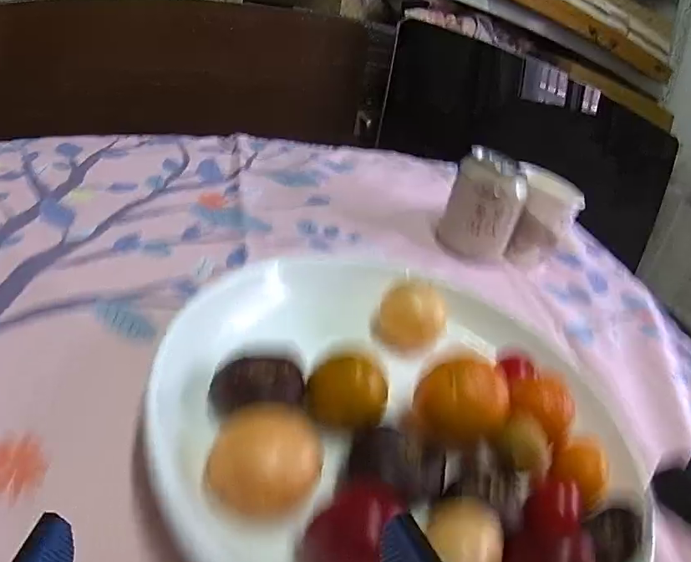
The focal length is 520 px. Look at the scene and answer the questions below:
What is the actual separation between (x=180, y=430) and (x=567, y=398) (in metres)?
0.191

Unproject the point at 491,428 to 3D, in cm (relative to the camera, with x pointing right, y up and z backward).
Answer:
(6.9, -6.4, -22.4)

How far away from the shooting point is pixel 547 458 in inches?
8.39

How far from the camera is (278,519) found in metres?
0.181

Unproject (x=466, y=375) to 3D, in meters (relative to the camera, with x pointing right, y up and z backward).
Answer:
(0.056, -0.041, -0.230)

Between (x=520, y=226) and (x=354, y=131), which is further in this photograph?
(x=354, y=131)

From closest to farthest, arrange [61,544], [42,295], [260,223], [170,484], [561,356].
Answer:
1. [61,544]
2. [170,484]
3. [42,295]
4. [561,356]
5. [260,223]

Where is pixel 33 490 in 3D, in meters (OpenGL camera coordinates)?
(-0.123, -0.081, -0.164)

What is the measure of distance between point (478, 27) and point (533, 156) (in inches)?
13.61

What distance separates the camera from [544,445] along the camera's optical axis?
21.3cm

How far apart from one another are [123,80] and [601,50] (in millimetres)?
1243

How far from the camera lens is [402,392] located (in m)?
0.272

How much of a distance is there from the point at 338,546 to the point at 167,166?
0.393 m

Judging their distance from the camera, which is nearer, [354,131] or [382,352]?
[382,352]

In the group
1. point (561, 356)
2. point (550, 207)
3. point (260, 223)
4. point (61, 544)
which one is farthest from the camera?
point (550, 207)

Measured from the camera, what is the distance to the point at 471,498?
0.183 metres

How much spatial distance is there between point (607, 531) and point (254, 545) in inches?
6.26

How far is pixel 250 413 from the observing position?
19.7 centimetres

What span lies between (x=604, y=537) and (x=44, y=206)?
1.381 feet

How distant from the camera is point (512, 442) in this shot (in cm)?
21.1

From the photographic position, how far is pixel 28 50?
2.748 feet

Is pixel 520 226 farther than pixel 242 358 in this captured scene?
Yes

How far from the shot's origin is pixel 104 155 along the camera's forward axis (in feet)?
1.474
